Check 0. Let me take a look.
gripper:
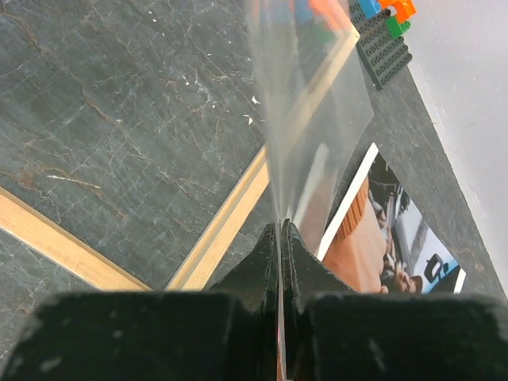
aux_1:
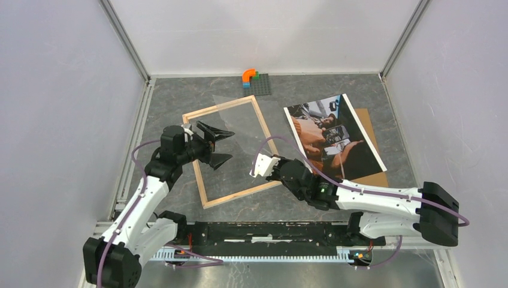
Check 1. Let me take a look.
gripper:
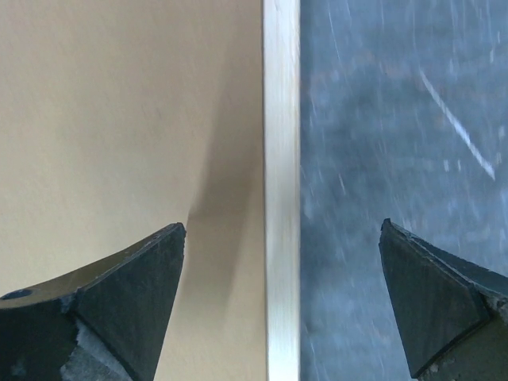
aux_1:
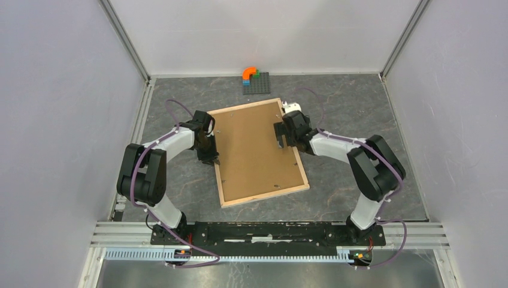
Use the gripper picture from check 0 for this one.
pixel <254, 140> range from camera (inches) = 14
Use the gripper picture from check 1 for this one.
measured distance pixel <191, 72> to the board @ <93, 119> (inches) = 2
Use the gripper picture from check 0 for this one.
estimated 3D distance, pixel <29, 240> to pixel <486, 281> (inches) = 28
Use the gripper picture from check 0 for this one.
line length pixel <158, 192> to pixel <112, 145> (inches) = 2
